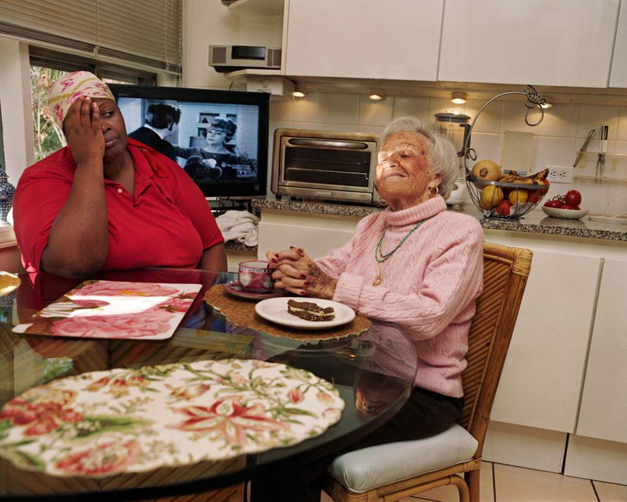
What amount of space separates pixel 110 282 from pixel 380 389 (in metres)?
0.81

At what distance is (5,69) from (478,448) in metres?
2.28

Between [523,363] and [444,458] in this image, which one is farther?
[523,363]

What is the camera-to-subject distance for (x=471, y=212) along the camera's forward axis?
2395mm

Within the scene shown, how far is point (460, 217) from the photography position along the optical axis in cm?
140

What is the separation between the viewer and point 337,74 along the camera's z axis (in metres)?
2.51

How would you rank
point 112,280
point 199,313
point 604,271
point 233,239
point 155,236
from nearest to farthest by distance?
point 199,313
point 112,280
point 155,236
point 604,271
point 233,239

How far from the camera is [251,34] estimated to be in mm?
3016

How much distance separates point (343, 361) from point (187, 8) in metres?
2.74

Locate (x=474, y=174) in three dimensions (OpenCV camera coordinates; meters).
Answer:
(0.67, -0.32, 2.26)

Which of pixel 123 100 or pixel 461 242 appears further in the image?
pixel 123 100

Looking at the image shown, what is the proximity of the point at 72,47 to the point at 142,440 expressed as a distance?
7.23 ft

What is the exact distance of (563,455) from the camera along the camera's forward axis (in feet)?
7.15

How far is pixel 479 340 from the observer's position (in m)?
1.38

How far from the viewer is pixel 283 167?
249 cm

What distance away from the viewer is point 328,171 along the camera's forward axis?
2438mm

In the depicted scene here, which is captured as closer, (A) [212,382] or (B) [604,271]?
(A) [212,382]

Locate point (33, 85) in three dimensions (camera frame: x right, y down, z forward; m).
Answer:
(-1.22, -0.73, 2.39)

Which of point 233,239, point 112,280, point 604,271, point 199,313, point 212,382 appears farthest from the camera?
point 233,239

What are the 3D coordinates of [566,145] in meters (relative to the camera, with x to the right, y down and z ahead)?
(1.22, -0.51, 2.64)

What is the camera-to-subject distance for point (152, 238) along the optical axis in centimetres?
166

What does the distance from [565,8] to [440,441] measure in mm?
1902

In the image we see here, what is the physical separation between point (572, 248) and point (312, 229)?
3.38ft
